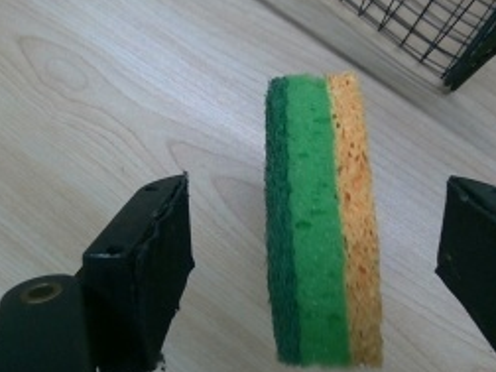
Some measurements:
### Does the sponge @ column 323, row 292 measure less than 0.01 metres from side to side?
Nope

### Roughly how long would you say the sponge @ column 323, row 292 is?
0.08 metres

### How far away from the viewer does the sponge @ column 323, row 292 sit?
0.11 metres

